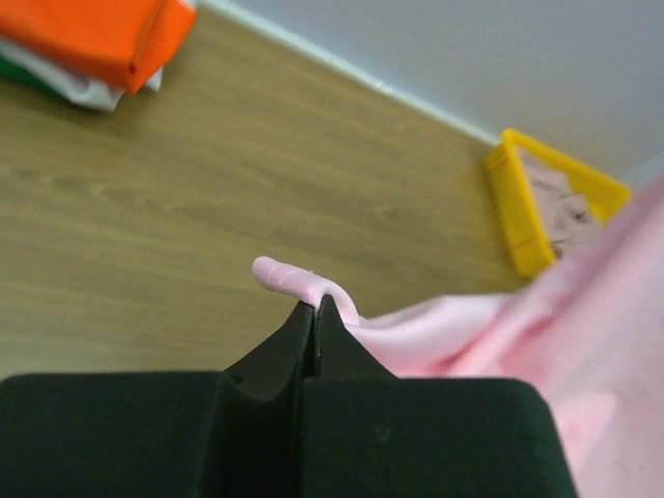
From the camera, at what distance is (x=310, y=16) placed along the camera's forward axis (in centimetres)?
55.3

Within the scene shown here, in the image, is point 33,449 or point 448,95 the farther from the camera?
point 448,95

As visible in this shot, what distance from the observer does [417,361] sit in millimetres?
217

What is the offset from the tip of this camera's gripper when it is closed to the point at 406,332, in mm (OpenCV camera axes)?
(43, 22, 60)

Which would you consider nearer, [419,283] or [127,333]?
[127,333]

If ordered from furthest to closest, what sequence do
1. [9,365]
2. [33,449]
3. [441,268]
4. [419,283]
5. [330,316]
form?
1. [441,268]
2. [419,283]
3. [9,365]
4. [330,316]
5. [33,449]

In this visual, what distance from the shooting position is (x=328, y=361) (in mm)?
85

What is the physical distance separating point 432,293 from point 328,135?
0.234 meters

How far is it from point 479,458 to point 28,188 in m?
0.378

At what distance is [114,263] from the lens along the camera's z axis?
316 millimetres

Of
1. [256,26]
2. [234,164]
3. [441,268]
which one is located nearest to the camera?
[234,164]

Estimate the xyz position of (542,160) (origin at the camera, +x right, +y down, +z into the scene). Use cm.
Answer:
(35.9, -16.2, 69.7)

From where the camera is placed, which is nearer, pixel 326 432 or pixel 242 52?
pixel 326 432

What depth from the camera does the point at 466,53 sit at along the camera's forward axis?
1.977ft

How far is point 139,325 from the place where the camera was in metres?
0.304

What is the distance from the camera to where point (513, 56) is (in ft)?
1.990

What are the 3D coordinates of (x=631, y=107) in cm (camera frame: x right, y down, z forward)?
(50.9, -25.2, 68.9)

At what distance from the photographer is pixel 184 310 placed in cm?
32.6

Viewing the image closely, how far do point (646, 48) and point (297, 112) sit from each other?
0.536 metres

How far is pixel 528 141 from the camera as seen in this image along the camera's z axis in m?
0.660

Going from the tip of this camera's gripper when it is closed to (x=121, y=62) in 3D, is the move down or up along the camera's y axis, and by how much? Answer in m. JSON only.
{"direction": "up", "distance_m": 0.164}

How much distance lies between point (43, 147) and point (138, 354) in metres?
0.189

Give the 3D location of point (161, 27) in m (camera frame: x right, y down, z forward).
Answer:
(-0.165, -0.216, 0.384)

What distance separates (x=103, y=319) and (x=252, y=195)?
18.1 centimetres

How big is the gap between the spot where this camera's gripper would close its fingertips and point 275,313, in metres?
0.224

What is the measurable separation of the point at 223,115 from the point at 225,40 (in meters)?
0.127

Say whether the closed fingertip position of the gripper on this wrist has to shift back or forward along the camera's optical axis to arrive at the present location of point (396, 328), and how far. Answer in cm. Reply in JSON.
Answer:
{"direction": "forward", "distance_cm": 6.0}
